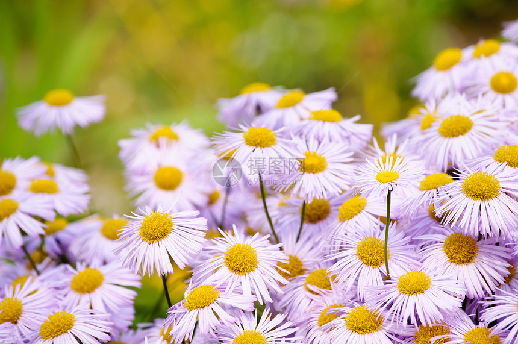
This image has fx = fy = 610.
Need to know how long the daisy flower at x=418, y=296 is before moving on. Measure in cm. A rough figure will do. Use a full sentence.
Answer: From one end to the other, the daisy flower at x=418, y=296 is roughly 4 cm.
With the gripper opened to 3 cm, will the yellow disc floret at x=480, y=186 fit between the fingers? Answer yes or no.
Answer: Yes
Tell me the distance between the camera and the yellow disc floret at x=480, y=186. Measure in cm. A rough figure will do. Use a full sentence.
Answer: The camera is separated from the yellow disc floret at x=480, y=186 by 23 cm.
